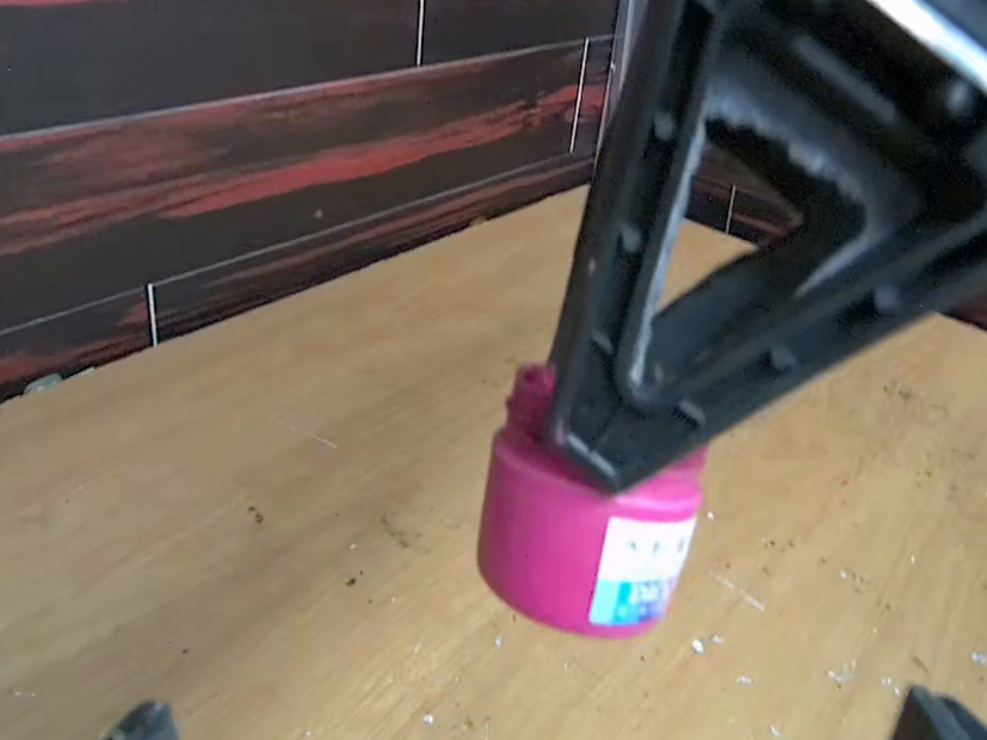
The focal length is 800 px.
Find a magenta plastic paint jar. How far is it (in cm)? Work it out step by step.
Location: (585, 553)
Edges: (488, 474), (689, 547)
Size in the image = √((689 - 488)² + (547 - 474)²) = 214 px
Real size ≈ 3.3 cm
Distance = focal length · real size / size in the image = 800 · 3.3 / 214 = 12.3 cm
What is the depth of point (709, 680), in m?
0.35
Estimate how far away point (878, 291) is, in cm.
10.9
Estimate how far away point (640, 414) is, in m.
0.12
